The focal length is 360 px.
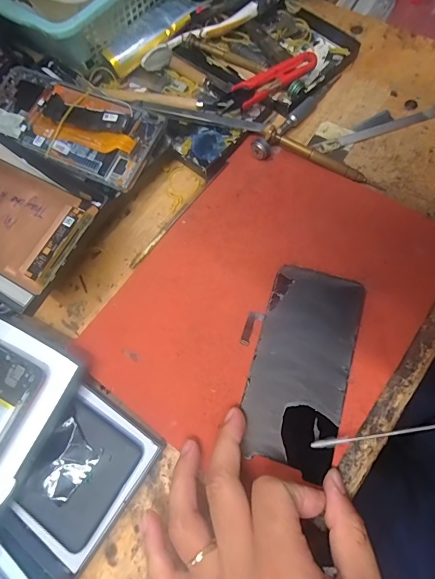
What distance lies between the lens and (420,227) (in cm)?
29.1

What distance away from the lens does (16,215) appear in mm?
256

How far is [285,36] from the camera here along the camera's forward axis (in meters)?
0.364

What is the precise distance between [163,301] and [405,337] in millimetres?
183

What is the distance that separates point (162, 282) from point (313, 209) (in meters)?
0.141

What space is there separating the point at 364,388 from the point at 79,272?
24.3cm

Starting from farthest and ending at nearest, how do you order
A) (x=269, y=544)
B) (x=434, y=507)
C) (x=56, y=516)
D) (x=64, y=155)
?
(x=434, y=507) > (x=64, y=155) > (x=56, y=516) > (x=269, y=544)

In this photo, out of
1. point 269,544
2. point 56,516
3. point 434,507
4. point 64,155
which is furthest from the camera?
point 434,507

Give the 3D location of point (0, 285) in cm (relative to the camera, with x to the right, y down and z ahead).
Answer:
(-15.3, -0.3, 25.4)

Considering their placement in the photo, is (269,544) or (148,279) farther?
(148,279)

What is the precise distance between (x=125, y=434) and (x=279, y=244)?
0.186 meters

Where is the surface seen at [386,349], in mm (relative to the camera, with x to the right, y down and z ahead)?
(121, 43, 265)

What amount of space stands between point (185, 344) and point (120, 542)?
0.137 meters

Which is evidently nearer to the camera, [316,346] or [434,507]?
[316,346]

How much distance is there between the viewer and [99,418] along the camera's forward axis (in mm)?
267

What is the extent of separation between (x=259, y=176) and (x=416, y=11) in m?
0.300

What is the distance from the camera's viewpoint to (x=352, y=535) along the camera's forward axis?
21.3 centimetres

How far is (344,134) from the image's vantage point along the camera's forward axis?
328 millimetres

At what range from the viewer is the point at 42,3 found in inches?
12.74

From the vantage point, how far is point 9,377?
0.258 metres

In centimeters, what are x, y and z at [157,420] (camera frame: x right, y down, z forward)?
(-4.3, 9.4, 26.6)

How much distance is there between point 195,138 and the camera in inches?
13.23
